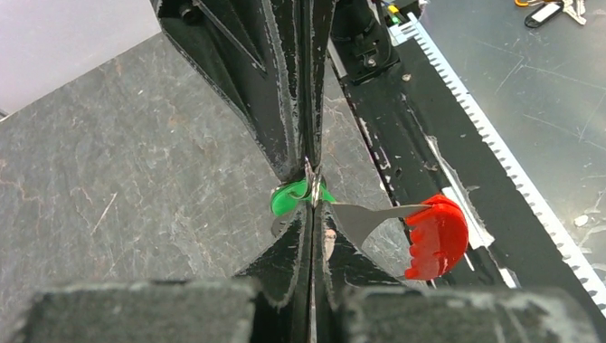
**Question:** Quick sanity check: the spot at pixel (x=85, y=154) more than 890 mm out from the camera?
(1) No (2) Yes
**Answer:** 1

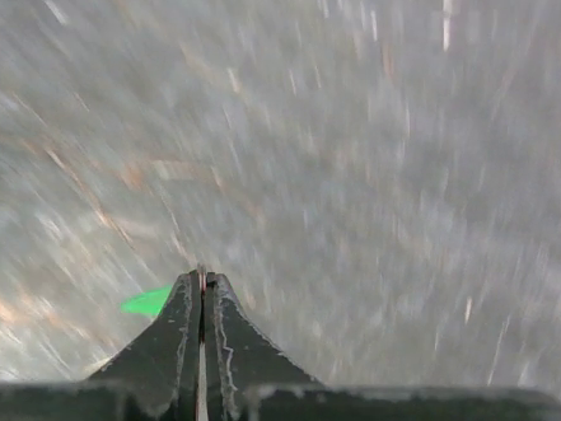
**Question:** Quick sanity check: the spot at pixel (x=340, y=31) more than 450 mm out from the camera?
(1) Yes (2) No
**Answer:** 2

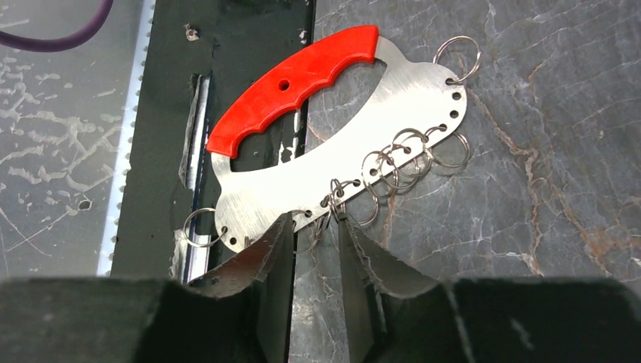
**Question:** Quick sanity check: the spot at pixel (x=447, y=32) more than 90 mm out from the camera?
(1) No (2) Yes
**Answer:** 2

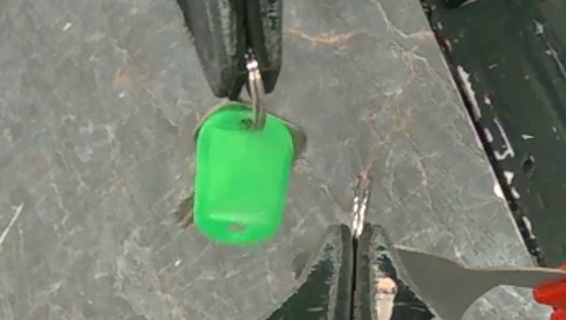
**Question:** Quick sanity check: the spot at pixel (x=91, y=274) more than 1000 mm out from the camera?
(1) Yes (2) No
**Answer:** 2

